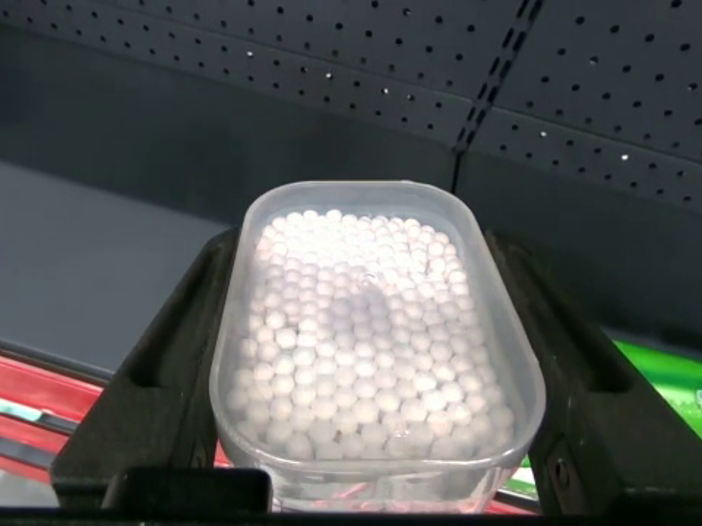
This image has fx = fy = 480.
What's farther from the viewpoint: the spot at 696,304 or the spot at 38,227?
spot at 696,304
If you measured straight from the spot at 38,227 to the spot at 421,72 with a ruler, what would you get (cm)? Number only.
33.4
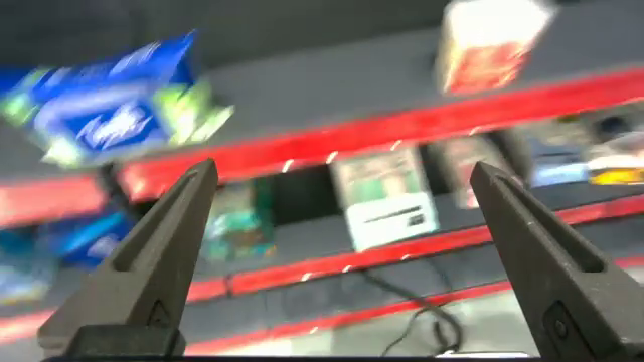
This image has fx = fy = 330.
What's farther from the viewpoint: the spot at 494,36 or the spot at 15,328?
spot at 15,328
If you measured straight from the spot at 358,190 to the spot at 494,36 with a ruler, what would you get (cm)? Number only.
42.7
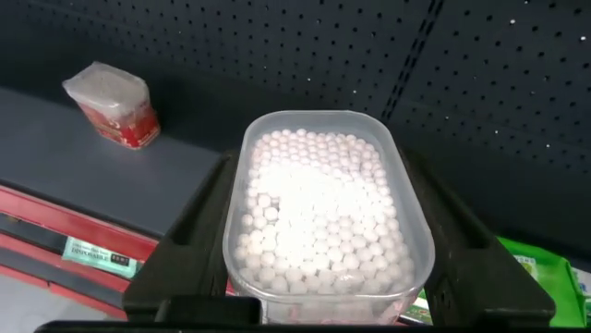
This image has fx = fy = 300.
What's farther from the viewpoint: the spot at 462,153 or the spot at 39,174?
spot at 462,153
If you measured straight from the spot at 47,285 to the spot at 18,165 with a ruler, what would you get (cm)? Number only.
92.2
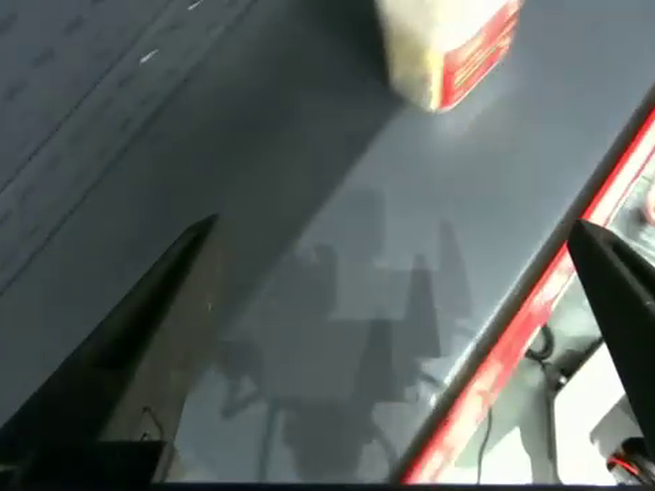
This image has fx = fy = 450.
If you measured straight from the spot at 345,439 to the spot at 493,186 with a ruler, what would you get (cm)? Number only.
18.7
